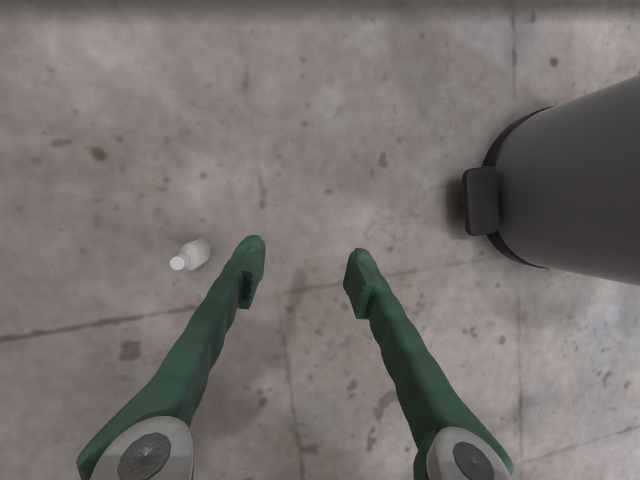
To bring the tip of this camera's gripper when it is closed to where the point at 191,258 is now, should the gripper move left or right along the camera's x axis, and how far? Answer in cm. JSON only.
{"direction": "left", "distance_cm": 13.2}

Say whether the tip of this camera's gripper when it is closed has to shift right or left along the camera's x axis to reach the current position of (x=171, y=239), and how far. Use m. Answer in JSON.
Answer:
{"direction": "left", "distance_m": 0.184}

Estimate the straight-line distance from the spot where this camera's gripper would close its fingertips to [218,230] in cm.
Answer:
21.3

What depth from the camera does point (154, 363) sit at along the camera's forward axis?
0.349 m

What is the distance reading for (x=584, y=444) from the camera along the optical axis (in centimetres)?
50.3

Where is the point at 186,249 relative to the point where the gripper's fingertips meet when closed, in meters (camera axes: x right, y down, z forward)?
(-0.137, -0.006, 0.108)

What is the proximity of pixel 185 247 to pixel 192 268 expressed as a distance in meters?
0.025

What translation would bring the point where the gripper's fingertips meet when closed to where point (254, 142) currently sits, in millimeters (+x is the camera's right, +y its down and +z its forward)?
(-77, -146, 165)

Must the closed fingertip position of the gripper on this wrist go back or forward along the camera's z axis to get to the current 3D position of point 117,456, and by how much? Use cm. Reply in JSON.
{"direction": "back", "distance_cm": 12.2}

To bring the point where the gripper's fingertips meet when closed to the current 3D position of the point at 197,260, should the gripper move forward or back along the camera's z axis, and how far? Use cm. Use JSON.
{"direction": "forward", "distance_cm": 11.6}

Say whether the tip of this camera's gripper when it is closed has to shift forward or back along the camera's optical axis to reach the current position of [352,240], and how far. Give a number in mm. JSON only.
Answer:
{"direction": "forward", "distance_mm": 202}

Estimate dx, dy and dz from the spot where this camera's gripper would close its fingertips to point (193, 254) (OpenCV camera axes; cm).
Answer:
(-13.1, -0.1, 11.0)

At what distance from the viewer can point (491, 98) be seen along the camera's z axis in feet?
1.283

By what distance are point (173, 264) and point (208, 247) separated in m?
0.081

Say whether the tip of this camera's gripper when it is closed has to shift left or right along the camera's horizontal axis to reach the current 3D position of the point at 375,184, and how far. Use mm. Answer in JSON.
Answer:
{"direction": "right", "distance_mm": 90}

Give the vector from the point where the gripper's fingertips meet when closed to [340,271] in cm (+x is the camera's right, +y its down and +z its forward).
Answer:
(4.0, 3.0, 20.4)

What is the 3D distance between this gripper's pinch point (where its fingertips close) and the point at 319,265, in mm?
199

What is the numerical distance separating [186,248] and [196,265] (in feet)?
0.074

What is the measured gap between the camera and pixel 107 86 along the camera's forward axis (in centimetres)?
30.6

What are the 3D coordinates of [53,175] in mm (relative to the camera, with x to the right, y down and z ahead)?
(-317, -77, 306)
